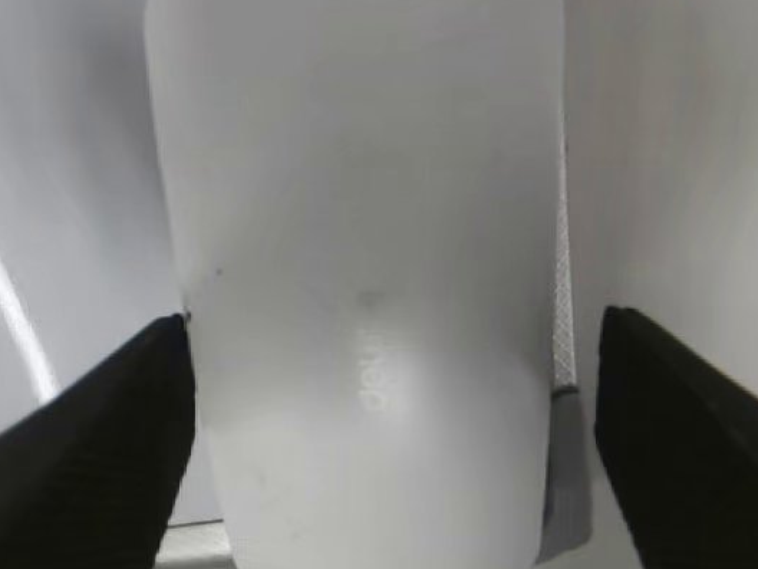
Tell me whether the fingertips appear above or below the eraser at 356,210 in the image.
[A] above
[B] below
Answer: [B] below
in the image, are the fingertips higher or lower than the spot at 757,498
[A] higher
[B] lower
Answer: [A] higher
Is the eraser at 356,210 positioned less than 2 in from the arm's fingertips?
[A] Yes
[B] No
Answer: [A] Yes
